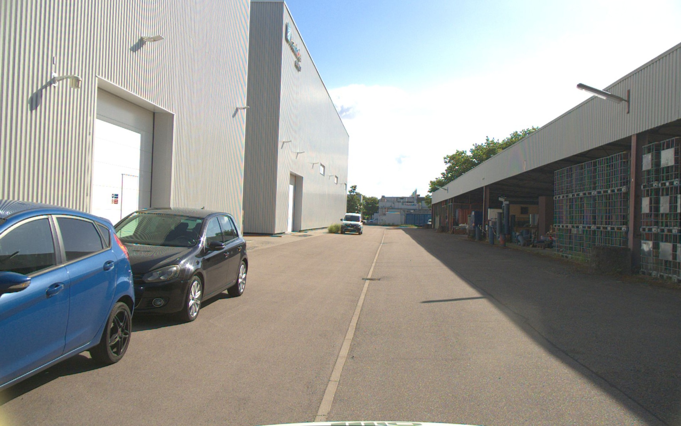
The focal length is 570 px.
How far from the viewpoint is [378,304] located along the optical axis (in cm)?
1066

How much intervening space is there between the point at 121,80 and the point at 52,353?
40.2ft

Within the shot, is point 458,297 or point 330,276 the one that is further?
point 330,276

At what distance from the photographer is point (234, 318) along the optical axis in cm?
847

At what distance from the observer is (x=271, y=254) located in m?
20.6

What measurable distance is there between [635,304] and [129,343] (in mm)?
8585

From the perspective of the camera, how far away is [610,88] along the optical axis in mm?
18619

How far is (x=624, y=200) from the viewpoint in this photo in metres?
18.5

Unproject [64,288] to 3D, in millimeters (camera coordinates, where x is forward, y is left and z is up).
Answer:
(4453, 2187, -581)

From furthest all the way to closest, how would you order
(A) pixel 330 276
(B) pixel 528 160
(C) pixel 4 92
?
1. (B) pixel 528 160
2. (A) pixel 330 276
3. (C) pixel 4 92

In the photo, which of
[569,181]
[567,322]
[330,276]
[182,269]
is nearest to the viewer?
[182,269]

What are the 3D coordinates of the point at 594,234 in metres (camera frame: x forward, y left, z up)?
(21.02, -9.11, -0.86)

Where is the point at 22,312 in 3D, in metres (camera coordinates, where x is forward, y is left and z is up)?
(3.93, 2.22, -0.67)

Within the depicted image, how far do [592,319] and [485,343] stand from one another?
2438 mm

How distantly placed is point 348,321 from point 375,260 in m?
12.7

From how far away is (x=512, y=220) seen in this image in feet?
128

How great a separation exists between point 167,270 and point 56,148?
263 inches

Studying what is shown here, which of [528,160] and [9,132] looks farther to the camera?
[528,160]

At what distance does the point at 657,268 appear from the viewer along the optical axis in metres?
16.0

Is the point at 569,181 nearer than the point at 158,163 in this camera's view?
No

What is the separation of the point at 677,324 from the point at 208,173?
1788 cm

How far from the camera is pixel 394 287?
13.3 meters

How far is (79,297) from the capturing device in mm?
4761
